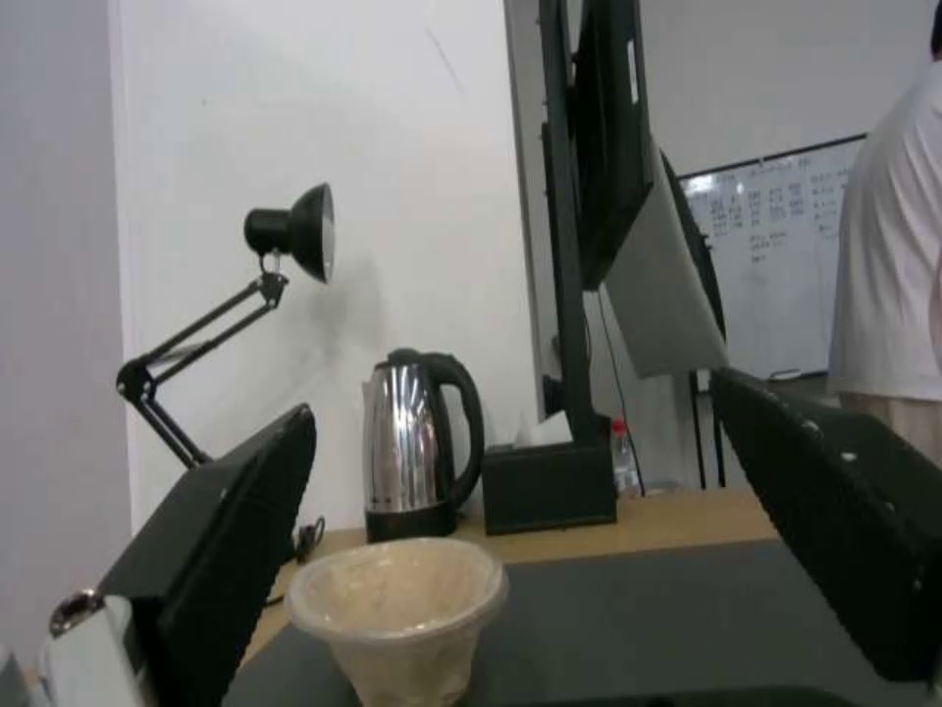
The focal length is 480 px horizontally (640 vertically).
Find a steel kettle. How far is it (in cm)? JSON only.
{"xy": [418, 443], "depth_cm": 76.3}
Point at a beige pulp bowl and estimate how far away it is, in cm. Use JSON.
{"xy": [397, 614], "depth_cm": 42.1}
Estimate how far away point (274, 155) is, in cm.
97.3
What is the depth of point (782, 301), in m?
2.472
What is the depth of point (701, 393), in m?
2.577
